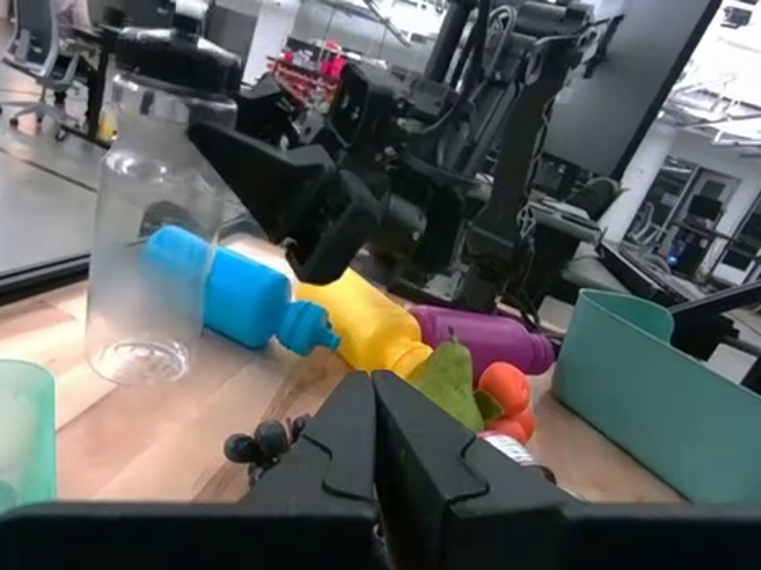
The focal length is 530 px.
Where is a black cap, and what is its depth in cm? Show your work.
Pixel: (168, 56)
Opposite edges: (120, 37), (239, 68)
Size in the image = sqrt((239 - 120)^2 + (68 - 37)^2) = 123 px
Actual size ≈ 6.4 cm
Depth = focal length * actual size / size in the image = 530 * 6.4 / 123 = 27.6 cm
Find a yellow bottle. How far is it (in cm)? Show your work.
Pixel: (375, 324)
Opposite edges: (340, 343), (386, 297)
Size in the image = sqrt((386 - 340)^2 + (343 - 297)^2) = 65 px
Actual size ≈ 6.1 cm
Depth = focal length * actual size / size in the image = 530 * 6.1 / 65 = 49.7 cm
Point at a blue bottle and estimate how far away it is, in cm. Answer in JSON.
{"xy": [251, 311], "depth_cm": 46.3}
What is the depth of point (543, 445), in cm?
49.5
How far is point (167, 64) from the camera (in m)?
0.275
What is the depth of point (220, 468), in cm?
34.2
